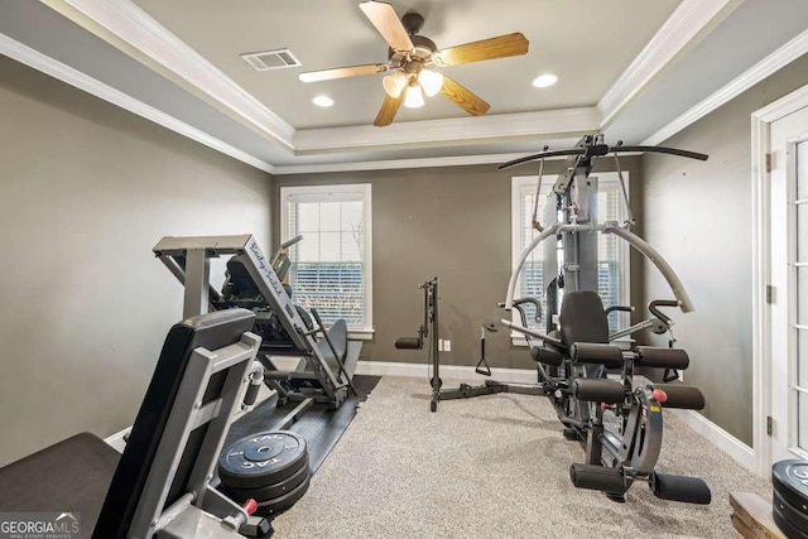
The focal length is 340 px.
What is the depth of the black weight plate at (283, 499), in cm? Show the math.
Edge pixels: (256, 514), (310, 483)
True size ≈ 33.7 cm
Size in the image = √((310 − 256)² + (514 − 483)²) = 62 px
Depth = focal length × true size / size in the image = 340 × 33.7 / 62 = 184.8 cm
